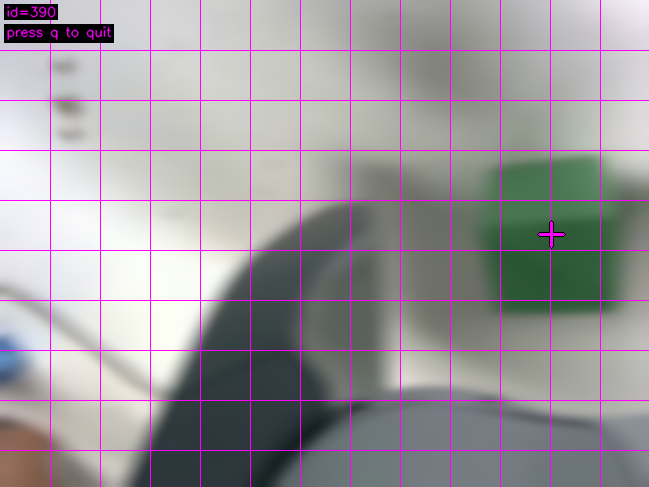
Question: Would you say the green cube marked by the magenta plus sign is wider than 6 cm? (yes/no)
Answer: no

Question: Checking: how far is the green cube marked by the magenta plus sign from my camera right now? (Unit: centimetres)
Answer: Its depth is about 14.0 cm.

